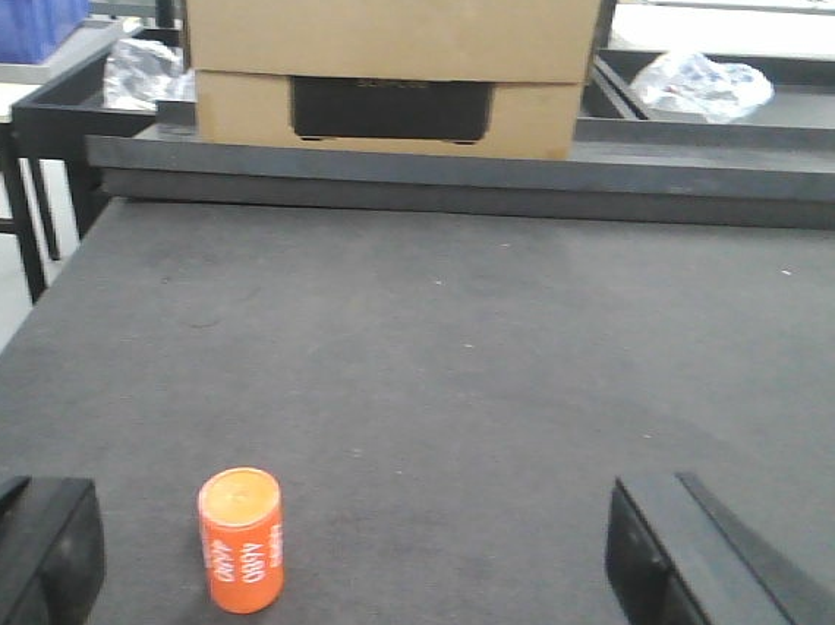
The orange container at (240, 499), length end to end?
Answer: 8.6 centimeters
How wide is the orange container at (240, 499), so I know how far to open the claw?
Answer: 4.4 centimeters
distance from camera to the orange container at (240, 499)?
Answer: 41.7 centimeters
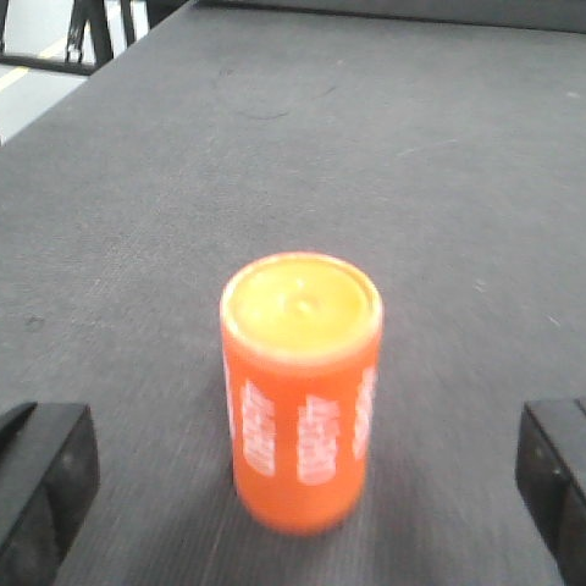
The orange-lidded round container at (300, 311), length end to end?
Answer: 8.8 centimeters
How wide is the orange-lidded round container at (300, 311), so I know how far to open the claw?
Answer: 4.1 centimeters
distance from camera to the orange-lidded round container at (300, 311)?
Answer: 15.8 centimeters
